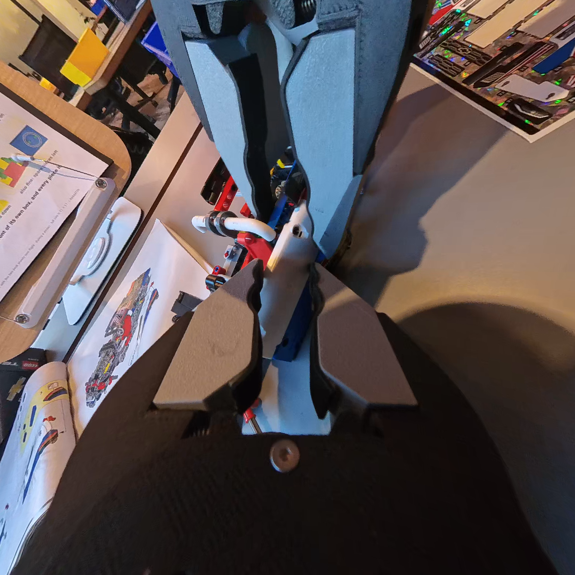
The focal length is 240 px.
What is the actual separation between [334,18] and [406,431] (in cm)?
10.9

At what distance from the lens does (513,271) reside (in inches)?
4.74

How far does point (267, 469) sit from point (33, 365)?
532 millimetres

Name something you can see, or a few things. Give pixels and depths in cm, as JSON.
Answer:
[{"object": "pale beige tabletop", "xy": [466, 217], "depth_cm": 13.9}, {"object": "long white panel", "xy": [289, 249], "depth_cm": 13.9}, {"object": "blue beam", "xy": [295, 329], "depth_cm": 15.9}]

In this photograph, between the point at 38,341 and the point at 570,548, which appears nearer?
the point at 570,548

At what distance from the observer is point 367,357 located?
0.250 ft

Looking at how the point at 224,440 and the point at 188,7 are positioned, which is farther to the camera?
the point at 188,7

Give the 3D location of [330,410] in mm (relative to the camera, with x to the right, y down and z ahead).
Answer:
(13, 38, 74)

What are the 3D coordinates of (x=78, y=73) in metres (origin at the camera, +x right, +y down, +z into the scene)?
(-1.070, -1.093, 1.234)

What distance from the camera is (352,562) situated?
3.8 centimetres

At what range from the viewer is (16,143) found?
0.289 meters

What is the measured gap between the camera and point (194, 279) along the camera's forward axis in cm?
25.6

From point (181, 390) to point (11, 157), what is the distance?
41.5 centimetres

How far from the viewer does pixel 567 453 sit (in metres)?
0.093

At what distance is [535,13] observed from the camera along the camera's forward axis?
0.515ft

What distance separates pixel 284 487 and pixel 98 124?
452mm

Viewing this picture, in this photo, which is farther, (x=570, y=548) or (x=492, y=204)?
(x=492, y=204)

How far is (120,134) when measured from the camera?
1.664 m
